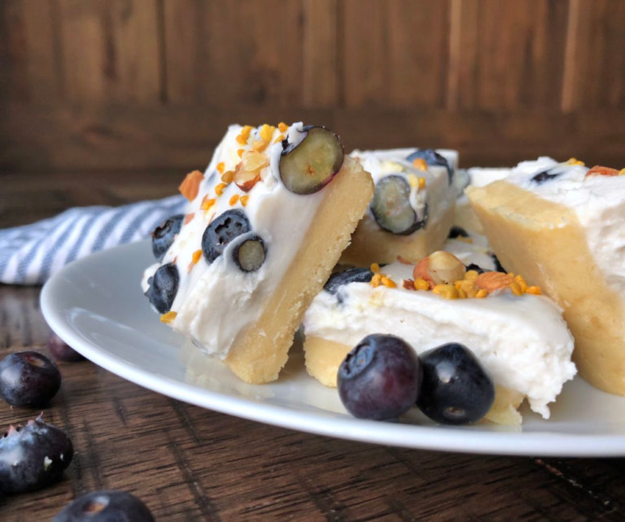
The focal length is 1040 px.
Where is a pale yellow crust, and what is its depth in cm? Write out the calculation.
Location: (302, 277)
Endpoints: (244, 380), (362, 169)
Apparent size = sqrt((362 - 244)**2 + (380 - 169)**2) = 242 px
Physical size ~ 4.9 cm
Distance from the camera = focal length * physical size / apparent size = 1040 * 4.9 / 242 = 21.1 cm
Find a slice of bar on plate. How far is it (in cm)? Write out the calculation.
Location: (448, 318)
Endpoints: (315, 300), (572, 350)
Apparent size = sqrt((572 - 315)**2 + (350 - 300)**2) = 262 px
Physical size ~ 4.9 cm
Distance from the camera = focal length * physical size / apparent size = 1040 * 4.9 / 262 = 19.5 cm
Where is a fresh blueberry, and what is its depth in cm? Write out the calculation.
Location: (379, 378)
Endpoints: (355, 416), (403, 341)
Apparent size = sqrt((403 - 355)**2 + (416 - 341)**2) = 89 px
Physical size ~ 1.5 cm
Distance from the camera = focal length * physical size / apparent size = 1040 * 1.5 / 89 = 17.5 cm
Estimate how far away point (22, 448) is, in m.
0.179
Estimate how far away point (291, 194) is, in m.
0.204
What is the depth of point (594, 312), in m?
0.205
